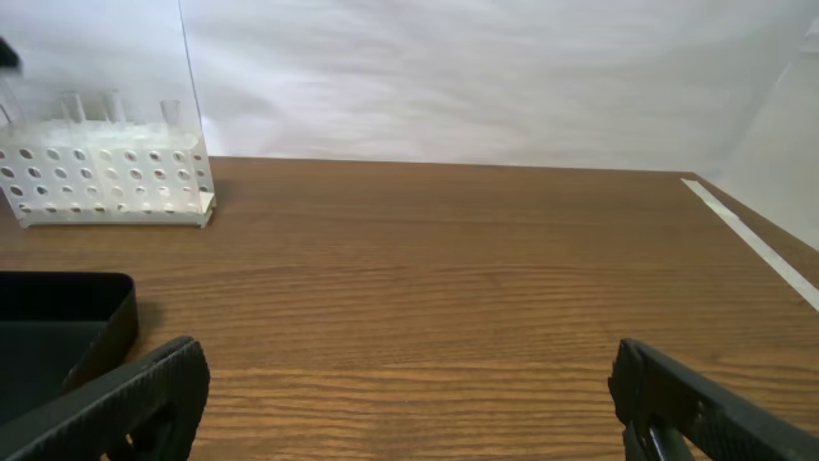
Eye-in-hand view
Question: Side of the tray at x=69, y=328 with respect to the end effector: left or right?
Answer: left

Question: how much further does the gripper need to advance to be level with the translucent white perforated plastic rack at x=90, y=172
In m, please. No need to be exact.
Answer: 0.28 m

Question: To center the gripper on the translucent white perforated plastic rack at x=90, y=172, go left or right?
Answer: left

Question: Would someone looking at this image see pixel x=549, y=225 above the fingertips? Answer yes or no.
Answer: yes

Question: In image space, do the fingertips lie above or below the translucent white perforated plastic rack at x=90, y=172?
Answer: below

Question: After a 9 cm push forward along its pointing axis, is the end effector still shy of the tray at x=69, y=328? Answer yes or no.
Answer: yes

